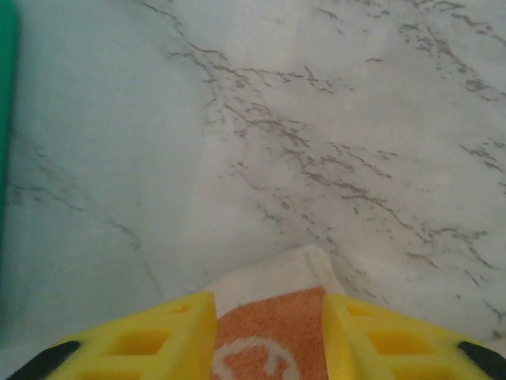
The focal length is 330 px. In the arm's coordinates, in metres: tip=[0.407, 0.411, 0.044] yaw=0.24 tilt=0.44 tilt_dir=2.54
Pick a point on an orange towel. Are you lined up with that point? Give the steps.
Orange towel: pixel (269, 340)
Spot straight below the gripper: (291, 276)
Error right in the picture ~ -0.008 m
Error up in the picture ~ -0.026 m
Picture right, in the arm's axes = (cos(yaw), sin(yaw)) = (cos(0.24), sin(0.24)) = (0.971, 0.238)
Picture up, in the arm's axes = (-sin(yaw), cos(yaw)) = (-0.238, 0.971)
Move = error right * picture right + error up * picture up = -0.008 * (0.971, 0.238) + (-0.026) * (-0.238, 0.971) = (-0.002, -0.027) m
Target = tip + move = (0.407, 0.411) + (-0.002, -0.027) = (0.405, 0.384) m
Length of the move = sqrt((-0.002)**2 + (-0.027)**2) = 0.027 m
Lined up (within 0.02 m)? 0.027 >= 0.02, so no
